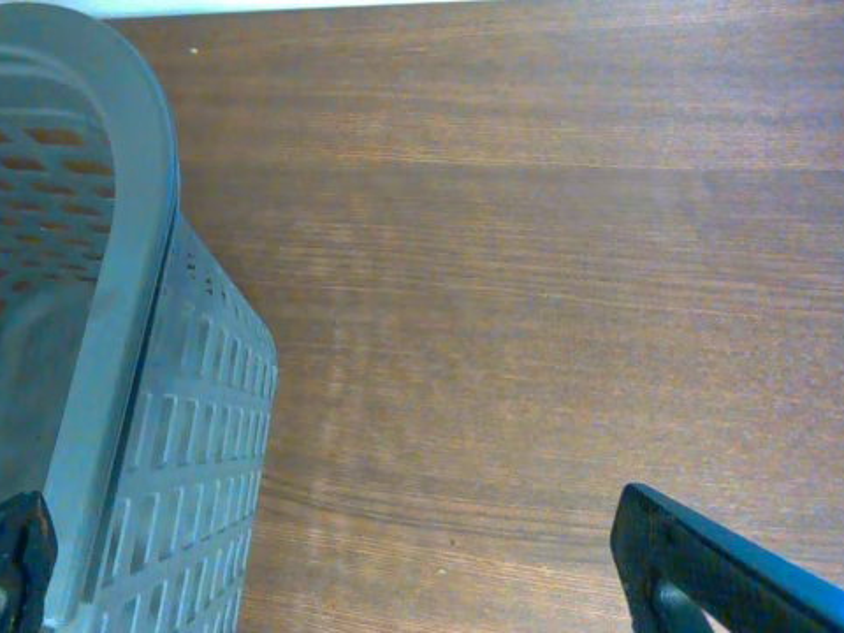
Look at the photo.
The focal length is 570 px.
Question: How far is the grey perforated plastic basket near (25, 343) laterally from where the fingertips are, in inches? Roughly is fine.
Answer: Around 10 inches to the left.

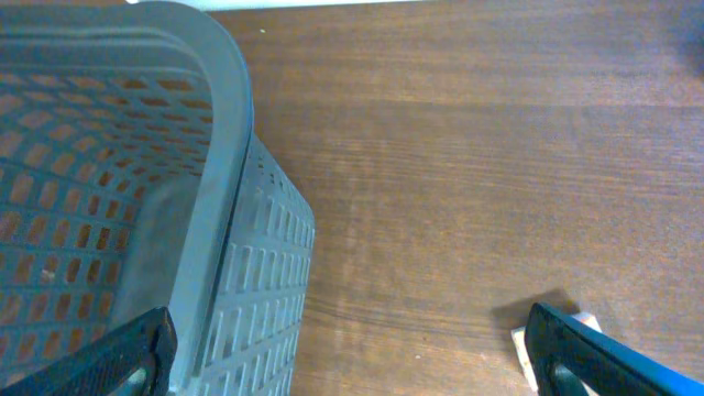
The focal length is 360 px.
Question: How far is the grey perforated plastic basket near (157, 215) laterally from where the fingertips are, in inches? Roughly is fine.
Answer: Around 10 inches to the left.

